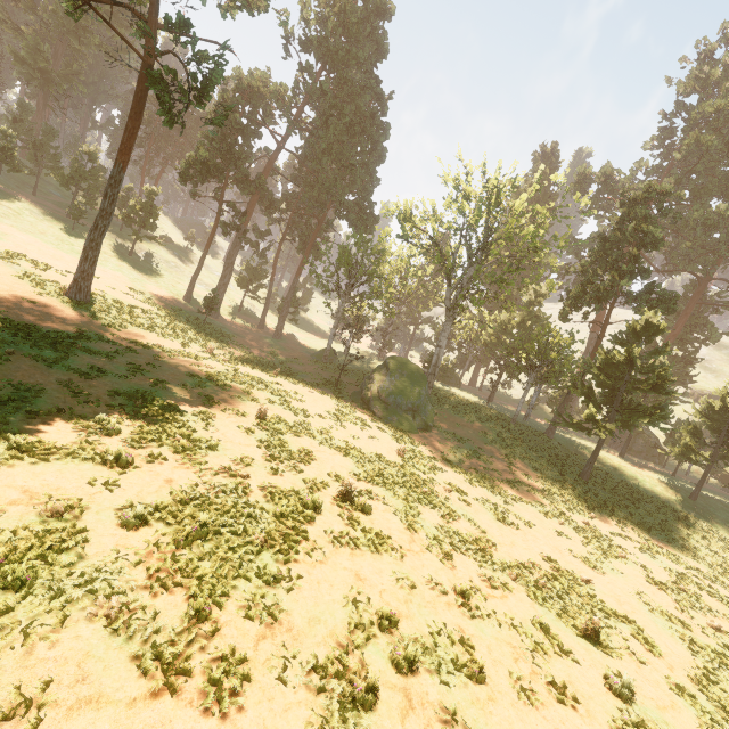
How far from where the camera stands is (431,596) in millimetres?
10406

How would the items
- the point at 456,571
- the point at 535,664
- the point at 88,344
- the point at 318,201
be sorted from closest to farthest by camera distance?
the point at 535,664
the point at 456,571
the point at 88,344
the point at 318,201

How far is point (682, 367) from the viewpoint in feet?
155

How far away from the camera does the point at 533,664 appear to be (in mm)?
9453

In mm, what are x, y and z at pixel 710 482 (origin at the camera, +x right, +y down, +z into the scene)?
(44695, 15242, 47125)

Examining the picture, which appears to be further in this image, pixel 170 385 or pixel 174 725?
pixel 170 385

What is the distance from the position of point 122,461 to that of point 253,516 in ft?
13.1

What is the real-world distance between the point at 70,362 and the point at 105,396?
135 inches

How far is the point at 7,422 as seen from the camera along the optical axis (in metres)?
10.2

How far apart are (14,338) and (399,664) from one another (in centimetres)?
1928

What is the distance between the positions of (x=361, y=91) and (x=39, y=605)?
4466cm

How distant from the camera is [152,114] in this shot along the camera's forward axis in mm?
54469

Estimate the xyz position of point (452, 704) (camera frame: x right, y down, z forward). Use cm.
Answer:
(176, 677, 725)

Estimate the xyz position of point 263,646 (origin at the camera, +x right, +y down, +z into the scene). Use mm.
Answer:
(-1929, 5396, 6977)

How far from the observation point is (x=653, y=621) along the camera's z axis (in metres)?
14.2

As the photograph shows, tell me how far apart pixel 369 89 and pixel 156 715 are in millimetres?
45305

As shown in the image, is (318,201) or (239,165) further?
(318,201)

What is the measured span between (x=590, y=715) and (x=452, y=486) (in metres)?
11.3

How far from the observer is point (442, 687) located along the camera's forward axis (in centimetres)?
764

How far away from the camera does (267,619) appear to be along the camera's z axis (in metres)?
7.47

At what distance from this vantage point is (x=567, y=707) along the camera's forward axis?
849 cm

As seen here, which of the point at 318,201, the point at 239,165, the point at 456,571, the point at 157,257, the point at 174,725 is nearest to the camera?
the point at 174,725
